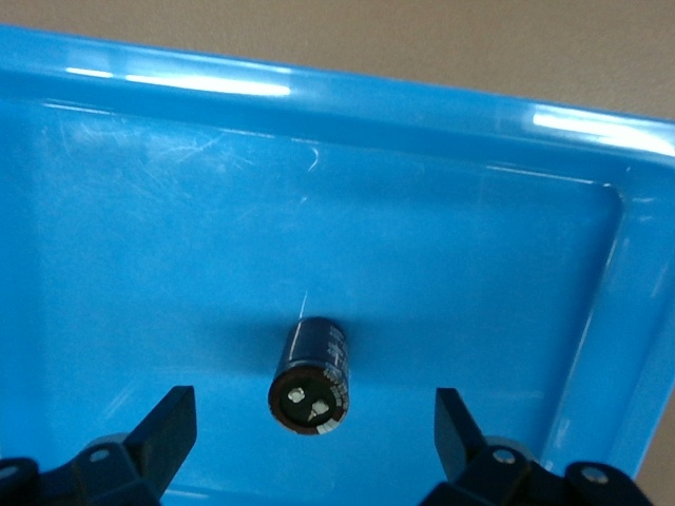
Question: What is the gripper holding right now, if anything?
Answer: The gripper isn't holding anything; its jaws are open and apart.

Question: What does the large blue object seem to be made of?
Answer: It seems to be made of shiny plastic.

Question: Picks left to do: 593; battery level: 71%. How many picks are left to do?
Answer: 593 picks

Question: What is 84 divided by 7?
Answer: It's 12

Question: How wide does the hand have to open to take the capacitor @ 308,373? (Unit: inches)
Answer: 1.1

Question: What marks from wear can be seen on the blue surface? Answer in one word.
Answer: Scratches

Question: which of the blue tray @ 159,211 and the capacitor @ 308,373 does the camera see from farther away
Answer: blue tray

